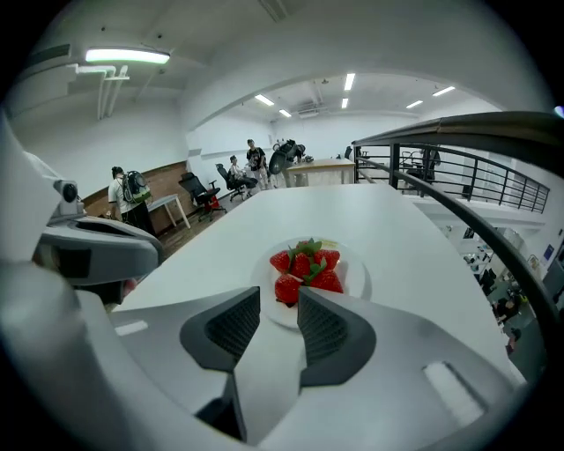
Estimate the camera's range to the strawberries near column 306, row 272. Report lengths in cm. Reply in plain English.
Estimated at 14.7cm.
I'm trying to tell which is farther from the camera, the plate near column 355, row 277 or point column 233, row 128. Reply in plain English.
Point column 233, row 128 is the farther one.
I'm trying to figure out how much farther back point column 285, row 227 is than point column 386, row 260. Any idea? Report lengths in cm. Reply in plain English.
Close to 14.2cm.
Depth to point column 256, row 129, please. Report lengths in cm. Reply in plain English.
It's about 509.0cm away.
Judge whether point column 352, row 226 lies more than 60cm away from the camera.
No.
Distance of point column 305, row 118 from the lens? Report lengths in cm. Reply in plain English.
Roughly 538.7cm.
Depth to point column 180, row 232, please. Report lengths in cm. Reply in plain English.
Its depth is about 239.1cm.
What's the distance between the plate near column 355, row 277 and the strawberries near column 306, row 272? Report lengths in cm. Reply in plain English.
Roughly 6.0cm.
